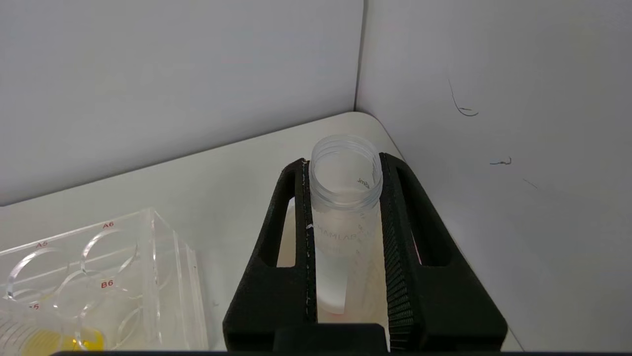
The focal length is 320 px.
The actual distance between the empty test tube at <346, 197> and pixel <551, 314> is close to 5.4 in.
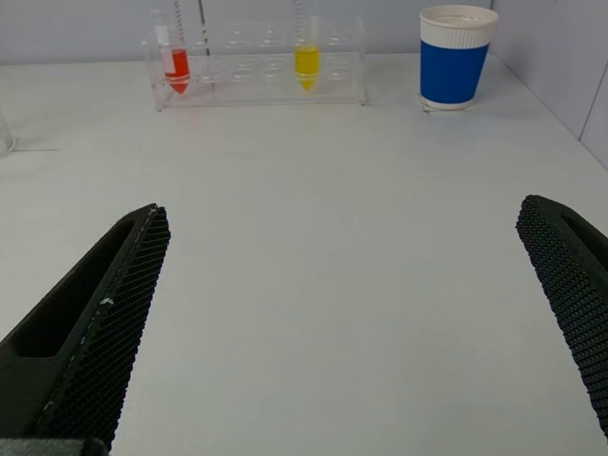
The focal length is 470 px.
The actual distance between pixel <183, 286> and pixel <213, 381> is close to 3.1 in.
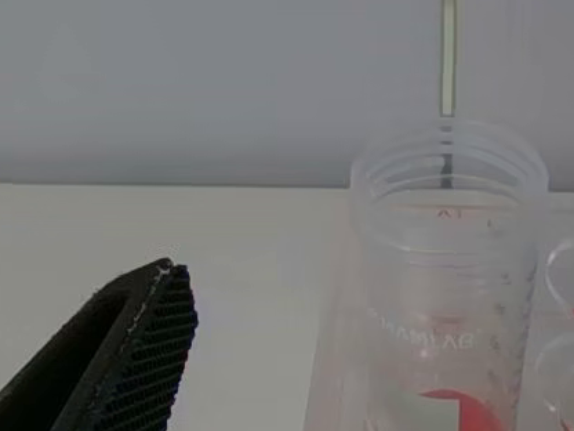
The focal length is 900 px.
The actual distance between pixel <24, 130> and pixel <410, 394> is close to 9.4 in.
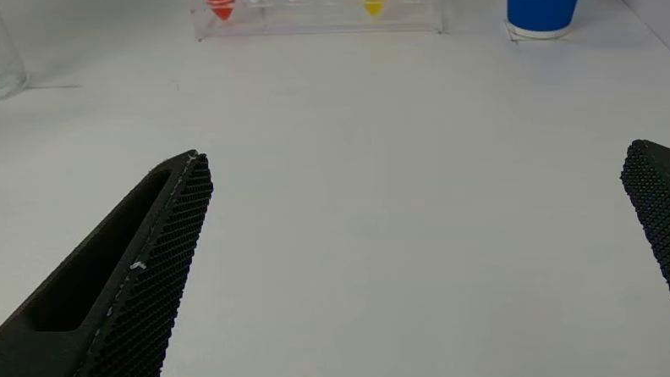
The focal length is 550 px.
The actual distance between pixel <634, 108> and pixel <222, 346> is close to 13.0 in.
